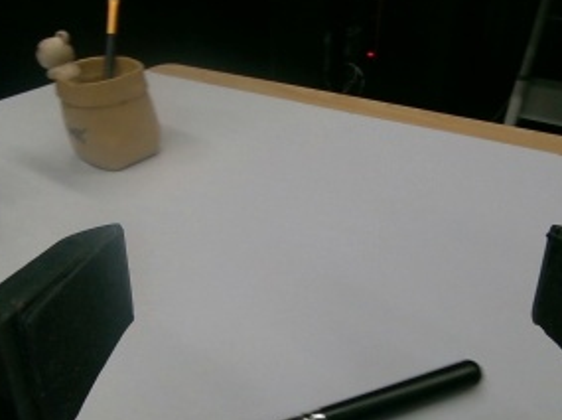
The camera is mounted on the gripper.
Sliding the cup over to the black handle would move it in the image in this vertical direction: down.
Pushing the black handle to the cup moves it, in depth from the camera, farther
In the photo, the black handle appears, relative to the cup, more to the right.
